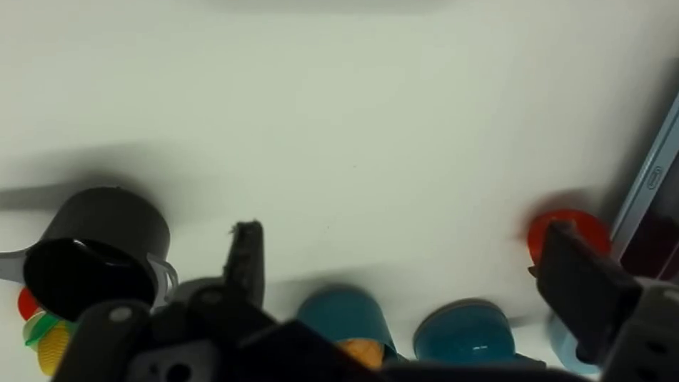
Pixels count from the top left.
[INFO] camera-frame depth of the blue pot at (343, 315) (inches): 23
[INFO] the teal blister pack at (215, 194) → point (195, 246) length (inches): Teal blister pack not found
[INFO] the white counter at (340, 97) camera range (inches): 19
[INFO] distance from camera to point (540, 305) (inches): 28
